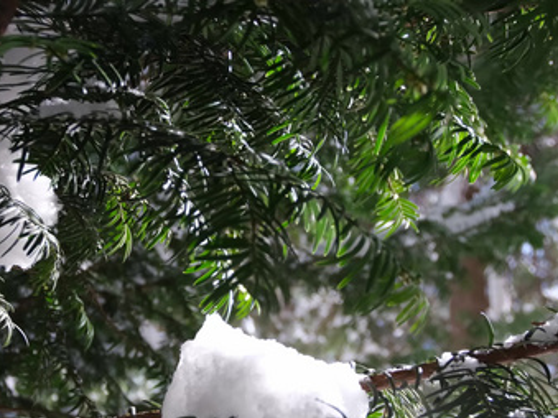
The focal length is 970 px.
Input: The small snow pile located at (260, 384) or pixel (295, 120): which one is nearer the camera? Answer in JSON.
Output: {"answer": "small snow pile located at (260, 384)"}
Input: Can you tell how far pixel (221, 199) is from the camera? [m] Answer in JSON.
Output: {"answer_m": 0.579}
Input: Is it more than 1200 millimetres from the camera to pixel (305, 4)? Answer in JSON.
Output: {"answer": false}
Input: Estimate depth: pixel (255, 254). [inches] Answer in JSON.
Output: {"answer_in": 21.8}
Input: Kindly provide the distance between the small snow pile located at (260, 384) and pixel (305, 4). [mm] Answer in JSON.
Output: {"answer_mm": 237}
